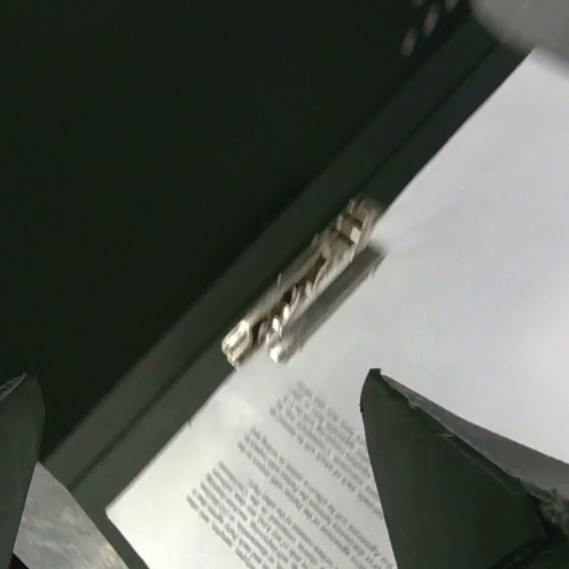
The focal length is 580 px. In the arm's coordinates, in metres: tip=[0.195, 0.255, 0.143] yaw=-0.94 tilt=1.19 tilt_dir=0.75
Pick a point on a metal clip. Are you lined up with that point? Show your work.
Metal clip: at (275, 327)
Going straight down, the gripper lands at: (284, 432)
Offset right in the picture ≈ -0.002 m
Offset up in the picture ≈ 0.050 m
Picture right, in the arm's axes = (cos(yaw), sin(yaw)) = (cos(-0.94), sin(-0.94)) = (0.590, -0.808)
Picture up, in the arm's axes = (-sin(yaw), cos(yaw)) = (0.808, 0.590)
Move = offset right × picture right + offset up × picture up = -0.002 × (0.590, -0.808) + 0.050 × (0.808, 0.590) = (0.039, 0.031) m
New position = tip + move = (0.195, 0.255) + (0.039, 0.031) = (0.234, 0.286) m
Length of the move = √(0.039² + 0.031²) = 0.050 m
Lined up (within 0.02 m)? 0.050 ≥ 0.02, so no
